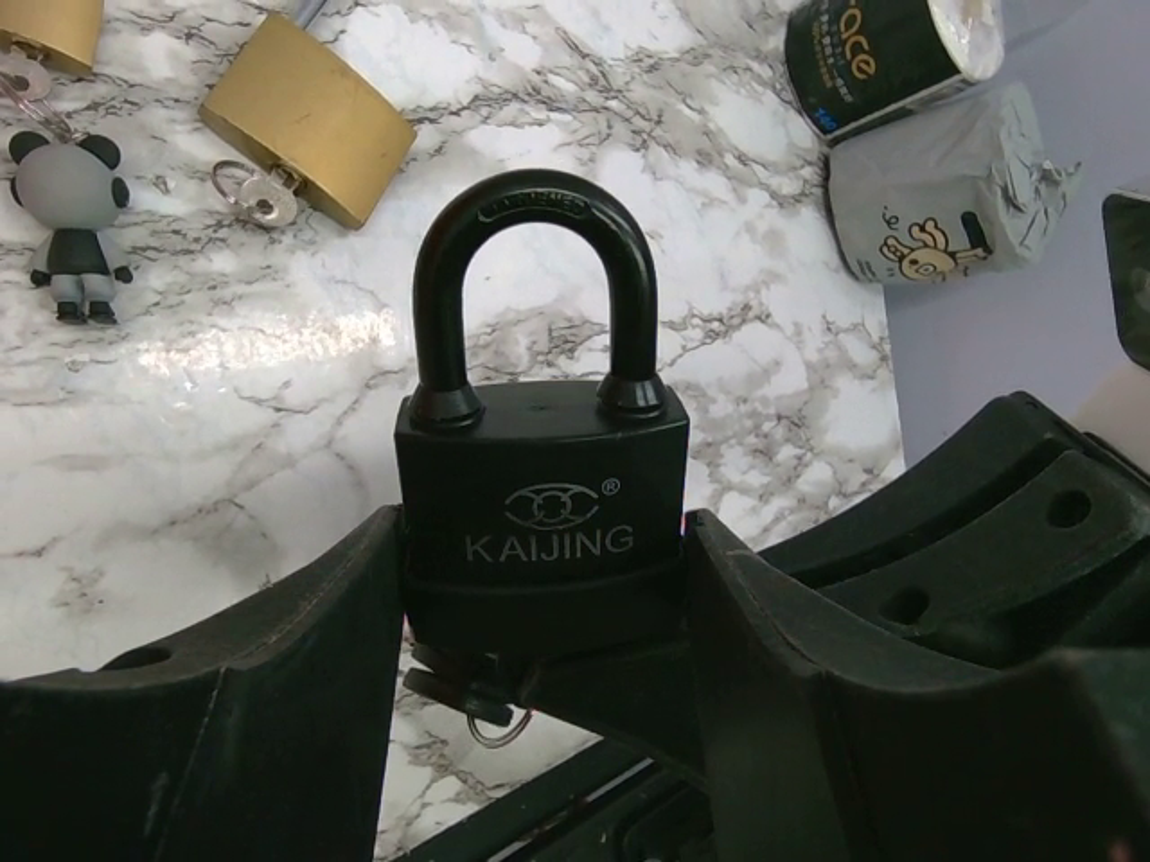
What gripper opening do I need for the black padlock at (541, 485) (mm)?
54 millimetres
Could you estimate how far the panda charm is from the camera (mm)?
210 millimetres
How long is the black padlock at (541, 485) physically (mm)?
88 millimetres
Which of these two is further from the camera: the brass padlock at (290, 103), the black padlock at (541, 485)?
the brass padlock
